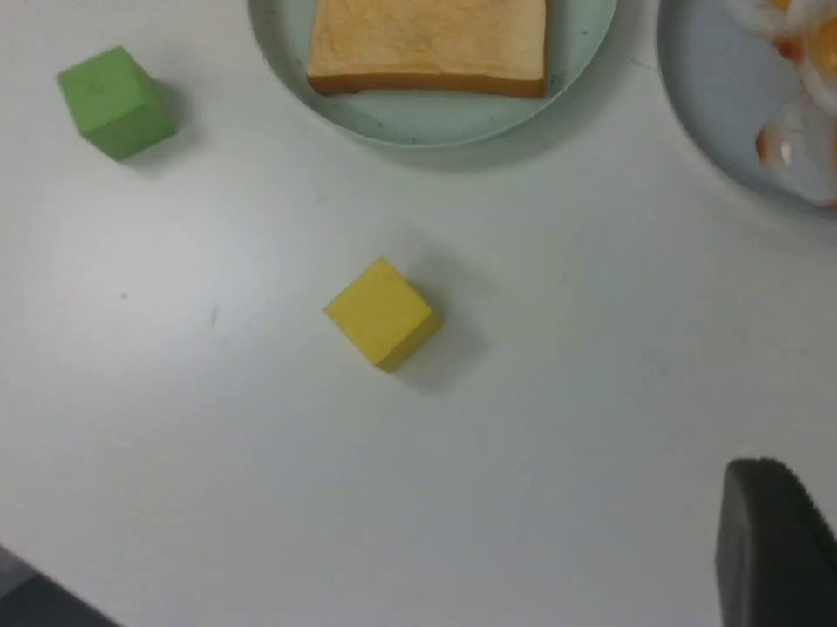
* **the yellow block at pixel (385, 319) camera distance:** 34.5 cm
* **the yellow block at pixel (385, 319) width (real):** 4.2 cm
